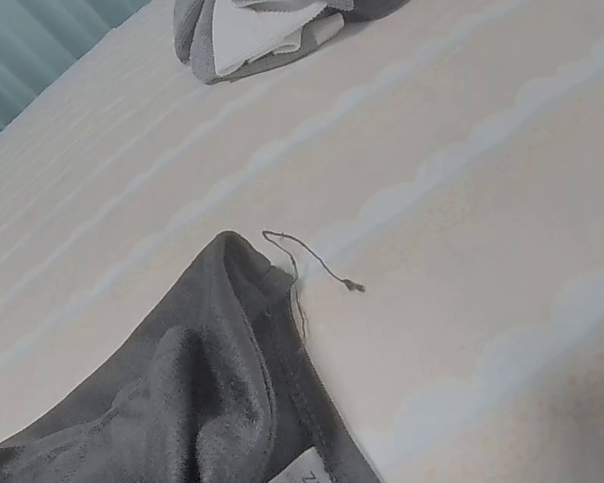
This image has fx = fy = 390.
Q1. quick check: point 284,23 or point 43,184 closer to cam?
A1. point 284,23

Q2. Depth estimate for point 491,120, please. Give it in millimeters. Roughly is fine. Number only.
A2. 169

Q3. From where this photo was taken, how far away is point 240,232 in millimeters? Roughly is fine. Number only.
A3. 185

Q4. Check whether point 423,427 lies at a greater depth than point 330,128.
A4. no

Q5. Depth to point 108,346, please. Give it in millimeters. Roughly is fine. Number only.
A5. 171

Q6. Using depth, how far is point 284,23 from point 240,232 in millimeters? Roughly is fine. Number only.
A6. 162

